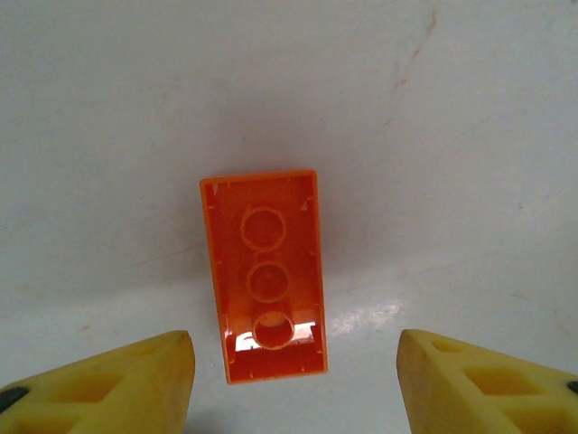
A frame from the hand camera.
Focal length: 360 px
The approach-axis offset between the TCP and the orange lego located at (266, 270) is 1.7cm.
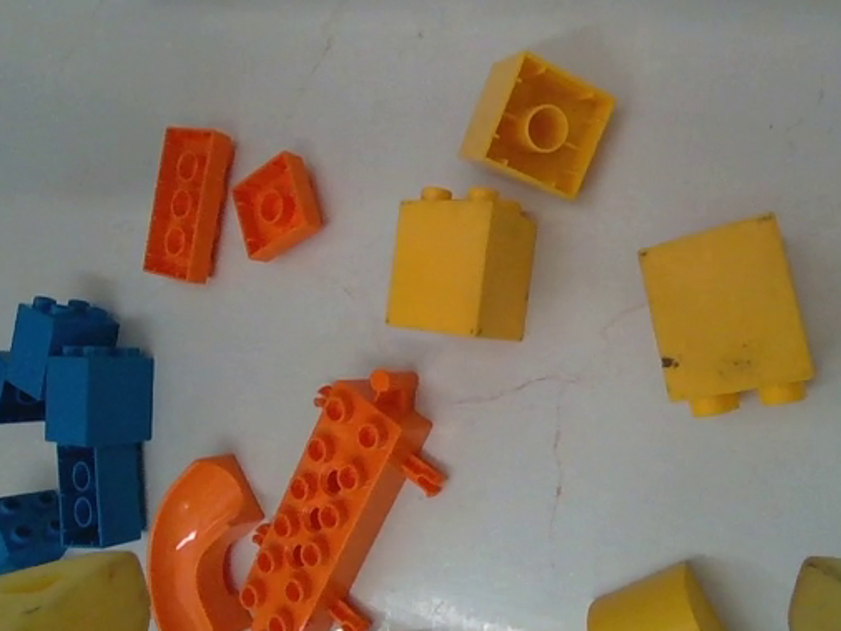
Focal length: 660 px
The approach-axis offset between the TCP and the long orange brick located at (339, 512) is 10.1cm.
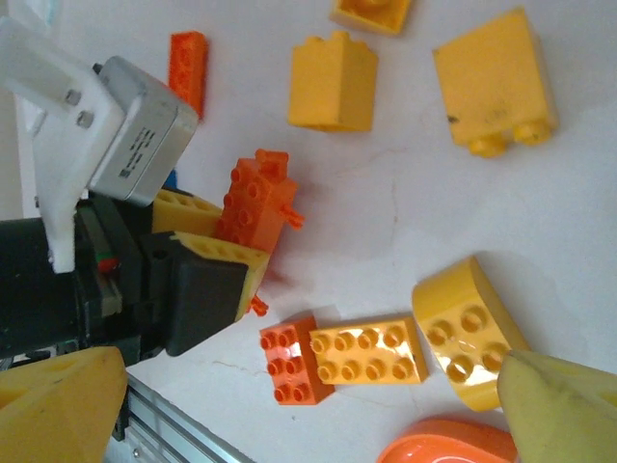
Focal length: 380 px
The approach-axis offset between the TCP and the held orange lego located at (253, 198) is 11.9cm.
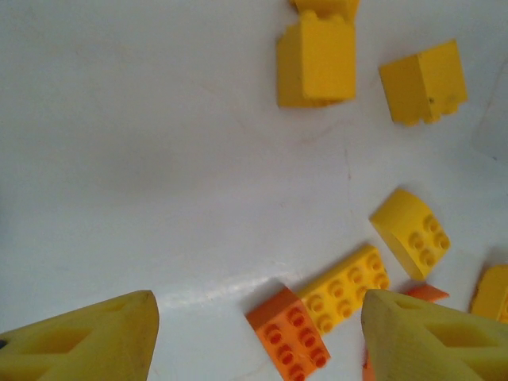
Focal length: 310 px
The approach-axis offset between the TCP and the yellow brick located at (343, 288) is 8.2cm.
